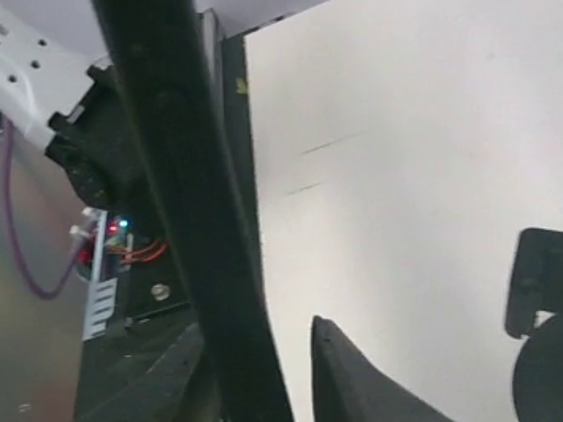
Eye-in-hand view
Query: Q: distance between pixel (x=134, y=408) and pixel (x=460, y=8) in centimetres?
Result: 56.5
Query: Q: distance between pixel (x=321, y=311) and pixel (x=360, y=103) in centimetres?
Result: 20.6
Query: Q: distance between pixel (x=384, y=348) and pixel (x=317, y=354) in centimetres?
Result: 29.8
Query: Which sits further from the lens, pixel (x=460, y=8) or pixel (x=384, y=348)?
Result: pixel (x=460, y=8)
